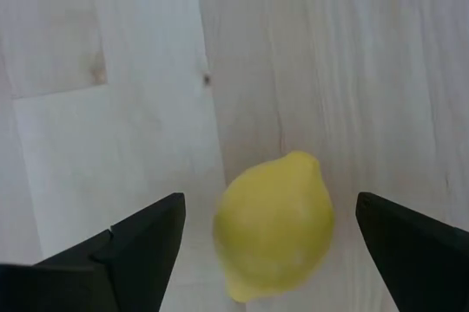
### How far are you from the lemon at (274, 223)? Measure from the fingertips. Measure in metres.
~0.02 m

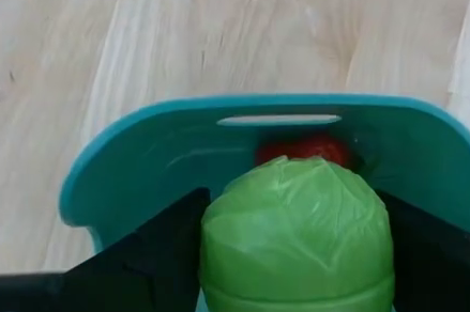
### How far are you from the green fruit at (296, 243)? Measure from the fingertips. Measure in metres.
~0.04 m

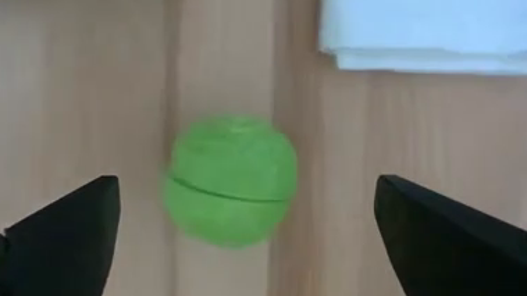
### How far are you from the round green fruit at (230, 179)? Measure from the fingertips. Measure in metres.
~0.05 m

